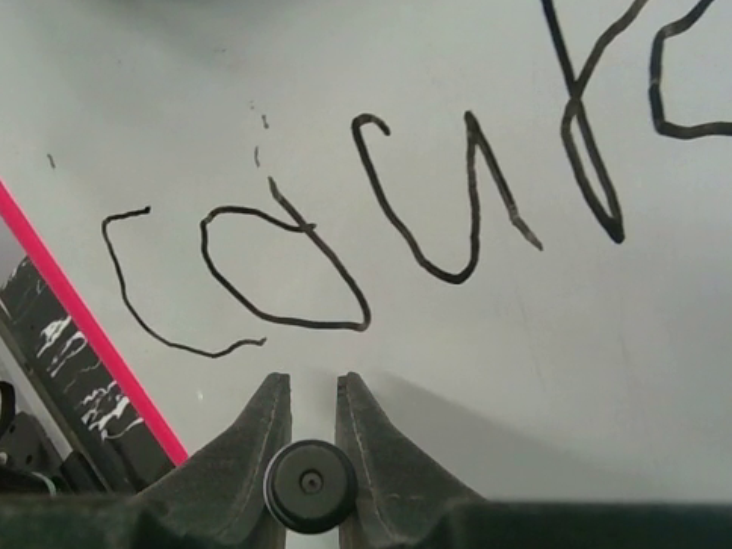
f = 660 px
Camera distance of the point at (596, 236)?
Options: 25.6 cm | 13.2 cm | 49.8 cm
13.2 cm
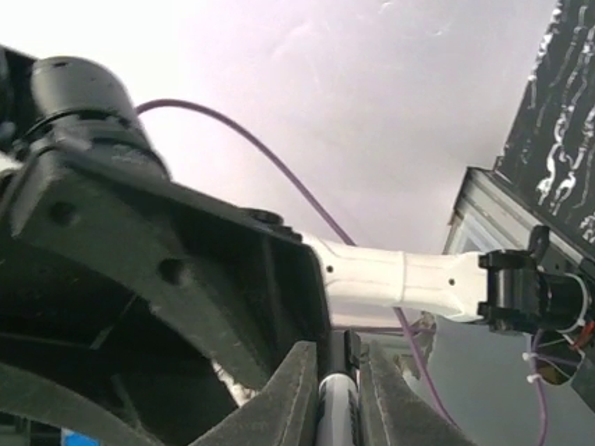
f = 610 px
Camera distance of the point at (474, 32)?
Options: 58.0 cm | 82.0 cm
82.0 cm
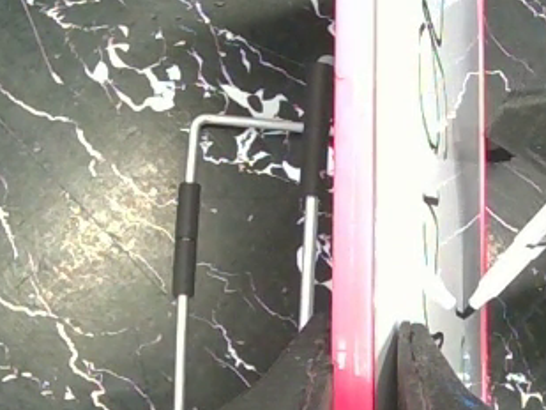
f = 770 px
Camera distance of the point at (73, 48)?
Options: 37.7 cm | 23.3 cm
37.7 cm
